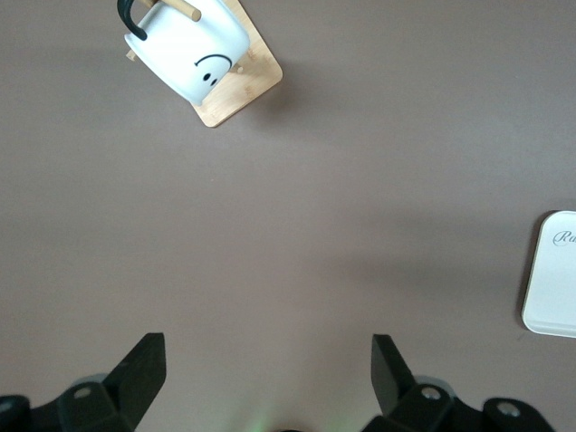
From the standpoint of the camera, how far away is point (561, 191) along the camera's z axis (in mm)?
581

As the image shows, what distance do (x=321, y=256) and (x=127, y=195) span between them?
14.78 inches

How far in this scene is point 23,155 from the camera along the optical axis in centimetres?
65.8

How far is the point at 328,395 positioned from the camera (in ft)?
2.213

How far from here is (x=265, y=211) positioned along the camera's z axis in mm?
632

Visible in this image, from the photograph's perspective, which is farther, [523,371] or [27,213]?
[27,213]

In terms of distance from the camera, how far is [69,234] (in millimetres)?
673

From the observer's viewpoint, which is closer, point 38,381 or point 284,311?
point 284,311

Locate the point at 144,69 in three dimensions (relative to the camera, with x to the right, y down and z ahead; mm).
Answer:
(-251, -257, 615)

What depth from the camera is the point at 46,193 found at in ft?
2.182

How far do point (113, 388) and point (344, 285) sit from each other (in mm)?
555

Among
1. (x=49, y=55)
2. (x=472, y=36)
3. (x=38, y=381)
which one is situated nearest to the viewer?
(x=472, y=36)

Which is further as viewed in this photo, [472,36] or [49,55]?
[49,55]

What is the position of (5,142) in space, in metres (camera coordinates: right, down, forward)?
(-0.528, -0.137, 0.657)

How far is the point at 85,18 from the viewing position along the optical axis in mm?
611

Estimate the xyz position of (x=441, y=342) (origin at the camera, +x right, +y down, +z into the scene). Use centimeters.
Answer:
(28.3, 23.4, 63.8)

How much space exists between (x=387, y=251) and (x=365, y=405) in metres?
0.309

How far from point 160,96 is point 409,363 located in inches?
26.21

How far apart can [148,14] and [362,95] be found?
372 millimetres

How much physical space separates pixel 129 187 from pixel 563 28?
0.769 m

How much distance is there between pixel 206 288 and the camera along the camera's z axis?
2.179 feet

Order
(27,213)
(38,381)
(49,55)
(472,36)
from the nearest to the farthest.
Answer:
(472,36) < (49,55) < (27,213) < (38,381)

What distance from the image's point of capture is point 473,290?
618 mm
